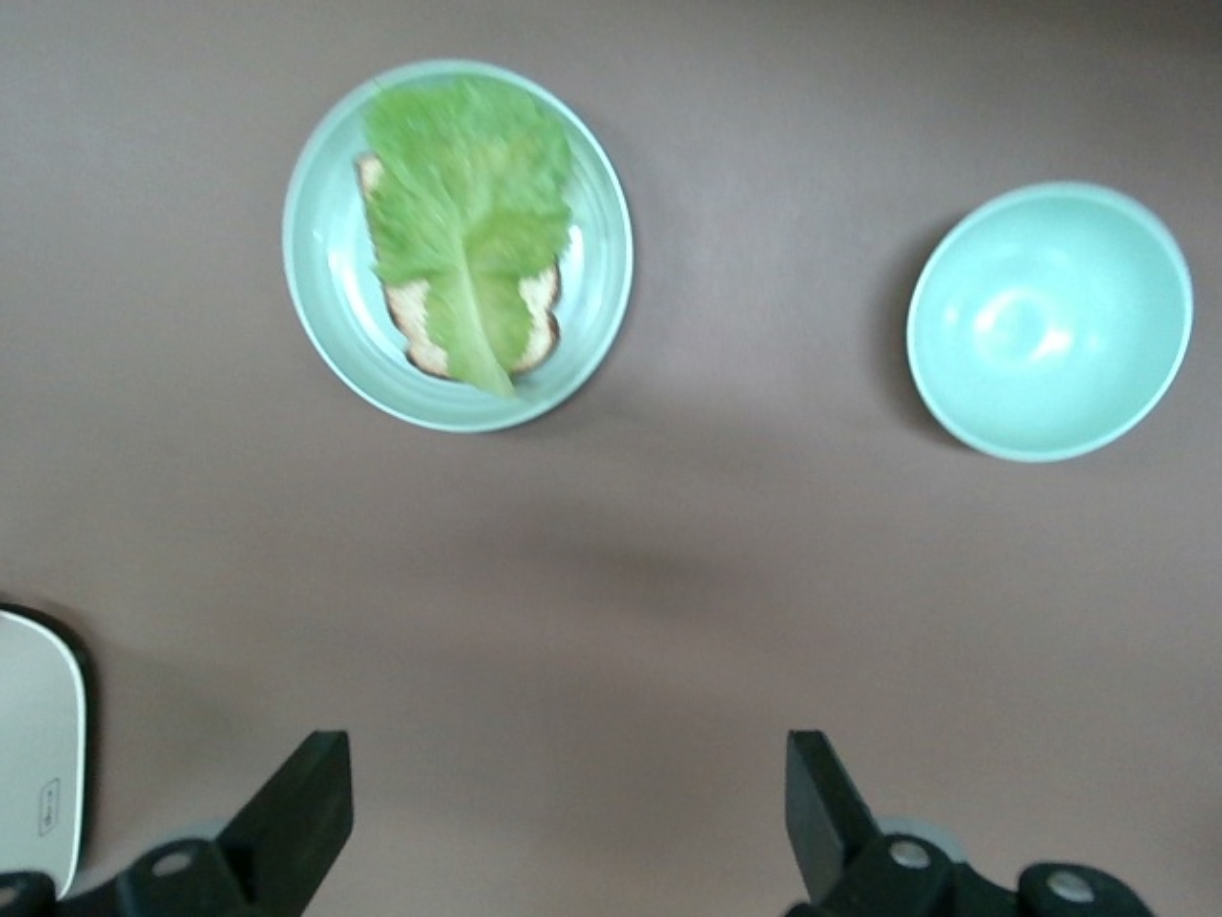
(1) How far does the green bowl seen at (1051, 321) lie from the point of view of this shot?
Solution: 40.4 cm
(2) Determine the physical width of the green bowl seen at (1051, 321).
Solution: 13.7 cm
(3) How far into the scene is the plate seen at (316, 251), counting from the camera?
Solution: 42.9 cm
